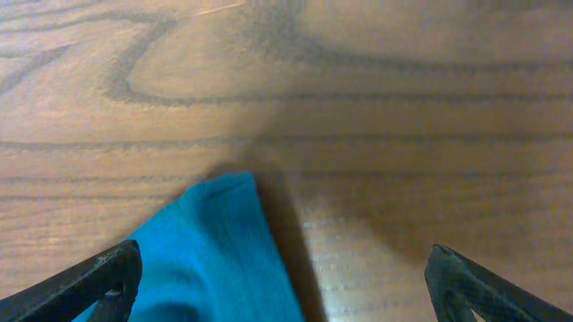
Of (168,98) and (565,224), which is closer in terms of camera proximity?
(565,224)

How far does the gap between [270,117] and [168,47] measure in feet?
0.236

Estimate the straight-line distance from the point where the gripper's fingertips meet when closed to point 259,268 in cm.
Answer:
3.7

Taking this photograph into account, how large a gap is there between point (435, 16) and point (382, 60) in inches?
1.11

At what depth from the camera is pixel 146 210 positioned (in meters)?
0.153

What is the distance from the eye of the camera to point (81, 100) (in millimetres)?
170

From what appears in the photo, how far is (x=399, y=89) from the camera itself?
12.6cm

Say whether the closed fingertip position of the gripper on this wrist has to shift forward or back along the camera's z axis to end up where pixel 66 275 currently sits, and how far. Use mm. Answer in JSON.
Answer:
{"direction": "back", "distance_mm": 27}

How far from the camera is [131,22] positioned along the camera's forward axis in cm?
16.6

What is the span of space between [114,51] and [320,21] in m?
0.120

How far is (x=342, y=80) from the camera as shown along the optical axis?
5.21 inches

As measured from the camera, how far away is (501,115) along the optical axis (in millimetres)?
115

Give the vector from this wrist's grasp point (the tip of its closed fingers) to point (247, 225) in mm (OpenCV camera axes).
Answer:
(-16, -5, 35)

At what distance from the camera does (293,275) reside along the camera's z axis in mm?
131

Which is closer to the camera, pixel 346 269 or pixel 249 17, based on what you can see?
pixel 346 269

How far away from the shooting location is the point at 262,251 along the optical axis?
5.04 inches

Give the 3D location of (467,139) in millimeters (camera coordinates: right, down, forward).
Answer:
(75, -8, 117)

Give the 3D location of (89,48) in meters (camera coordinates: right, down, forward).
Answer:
(-0.116, -0.066, 0.172)

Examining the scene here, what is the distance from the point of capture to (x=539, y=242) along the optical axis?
0.356 ft

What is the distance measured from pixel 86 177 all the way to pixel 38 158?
39mm

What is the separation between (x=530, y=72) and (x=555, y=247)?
0.221 ft

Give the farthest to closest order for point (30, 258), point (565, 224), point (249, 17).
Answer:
point (30, 258) → point (249, 17) → point (565, 224)

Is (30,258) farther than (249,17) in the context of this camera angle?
Yes

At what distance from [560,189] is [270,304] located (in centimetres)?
12.2

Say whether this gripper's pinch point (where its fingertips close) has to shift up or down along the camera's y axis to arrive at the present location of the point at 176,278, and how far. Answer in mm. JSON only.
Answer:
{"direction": "down", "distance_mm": 23}

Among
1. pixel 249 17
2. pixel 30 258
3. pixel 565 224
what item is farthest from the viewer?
pixel 30 258

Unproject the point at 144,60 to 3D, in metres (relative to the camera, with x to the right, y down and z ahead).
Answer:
(-0.078, -0.055, 0.161)
